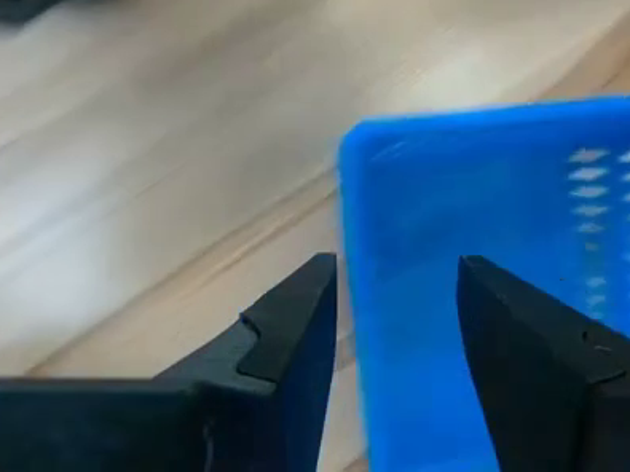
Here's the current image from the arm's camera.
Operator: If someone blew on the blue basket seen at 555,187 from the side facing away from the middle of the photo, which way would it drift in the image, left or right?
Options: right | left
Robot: left
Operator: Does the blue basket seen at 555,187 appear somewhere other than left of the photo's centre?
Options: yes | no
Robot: yes
